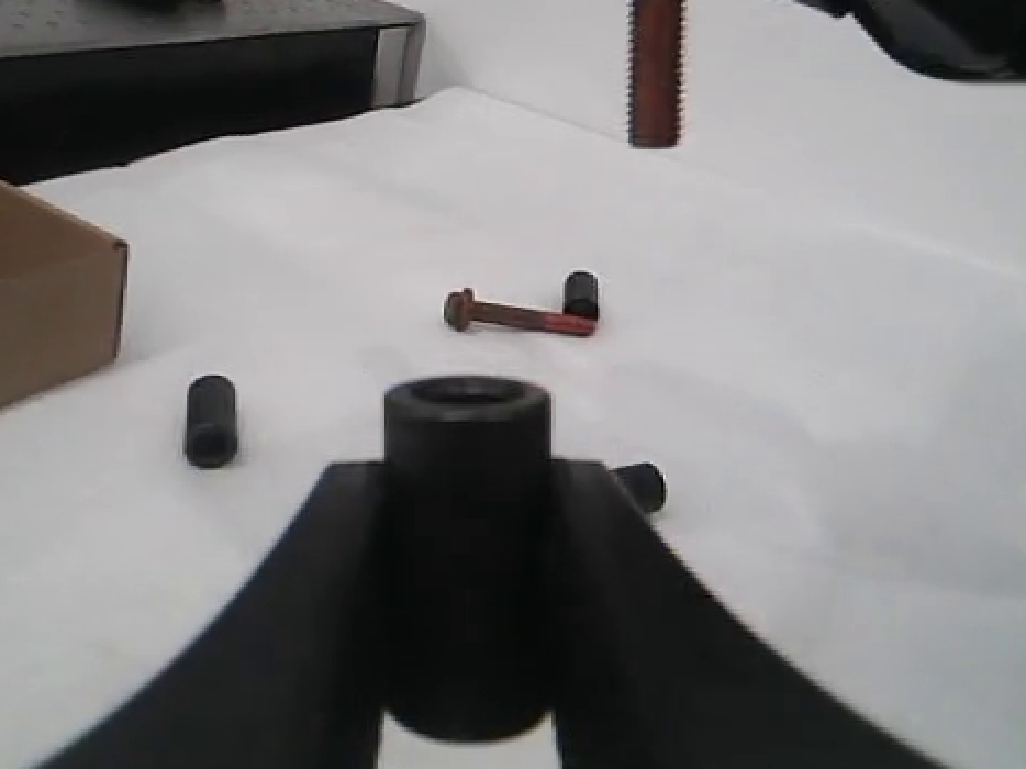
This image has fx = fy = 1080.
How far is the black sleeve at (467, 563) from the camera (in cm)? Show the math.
Actual size ~ 3.6 cm
Edges: (467, 376), (467, 741)
Size in pixels = 741 - 376 = 365 px
Distance from the camera = focal length * actual size / size in pixels = 1080 * 3.6 / 365 = 10.7 cm
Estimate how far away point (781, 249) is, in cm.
69.8
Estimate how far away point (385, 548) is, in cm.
10.6
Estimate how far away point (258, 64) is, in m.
0.767
